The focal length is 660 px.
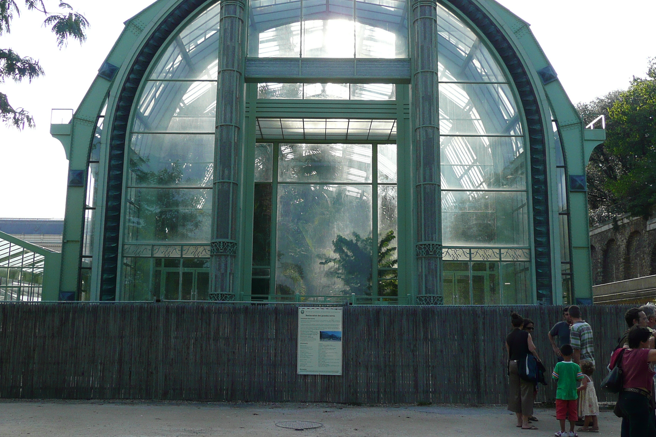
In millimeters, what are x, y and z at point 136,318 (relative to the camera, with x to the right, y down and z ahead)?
(-3753, 1963, 12871)

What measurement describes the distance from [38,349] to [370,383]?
6470 mm

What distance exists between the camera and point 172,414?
10.8 metres

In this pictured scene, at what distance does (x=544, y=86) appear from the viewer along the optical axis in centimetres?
2240

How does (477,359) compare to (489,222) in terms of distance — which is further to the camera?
(489,222)

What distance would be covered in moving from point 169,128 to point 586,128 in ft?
46.1

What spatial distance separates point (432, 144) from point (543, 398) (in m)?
8.76

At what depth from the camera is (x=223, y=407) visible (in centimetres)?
1189

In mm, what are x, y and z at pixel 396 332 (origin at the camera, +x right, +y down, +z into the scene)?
(1309, 2195, 12796)

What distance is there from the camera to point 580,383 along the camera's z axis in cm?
960

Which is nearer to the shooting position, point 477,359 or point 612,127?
point 477,359

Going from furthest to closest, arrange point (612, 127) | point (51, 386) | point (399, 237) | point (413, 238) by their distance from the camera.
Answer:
point (612, 127) > point (399, 237) > point (413, 238) > point (51, 386)

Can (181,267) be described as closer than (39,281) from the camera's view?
Yes

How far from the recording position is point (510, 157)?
21585mm

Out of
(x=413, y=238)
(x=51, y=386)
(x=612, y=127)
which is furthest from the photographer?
(x=612, y=127)

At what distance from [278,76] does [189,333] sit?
1020 centimetres

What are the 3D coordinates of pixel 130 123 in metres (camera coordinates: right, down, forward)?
(-6.42, -3.10, 21.20)

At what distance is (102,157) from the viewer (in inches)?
825

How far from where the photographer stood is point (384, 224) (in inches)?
954

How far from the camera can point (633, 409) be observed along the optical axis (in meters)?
6.24

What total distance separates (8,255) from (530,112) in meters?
20.6

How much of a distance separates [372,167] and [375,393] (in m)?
13.4

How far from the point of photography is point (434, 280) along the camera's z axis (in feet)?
60.2
